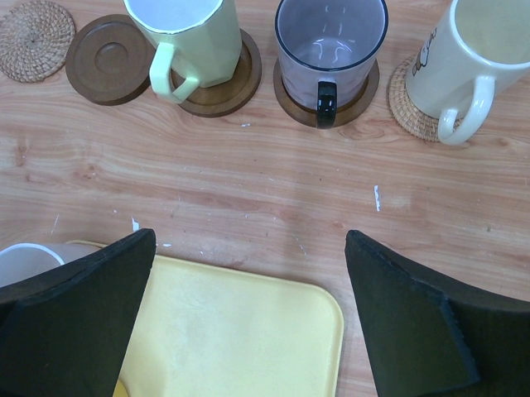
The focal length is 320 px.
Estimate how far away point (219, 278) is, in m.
0.321
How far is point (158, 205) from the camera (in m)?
0.343
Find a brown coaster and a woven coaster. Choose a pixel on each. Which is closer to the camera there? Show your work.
Brown coaster: at (109, 58), depth ≈ 37.1 cm
Woven coaster: at (416, 123), depth ≈ 32.1 cm
Depths: 32.1 < 37.1
Closer: woven coaster
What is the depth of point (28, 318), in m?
0.070
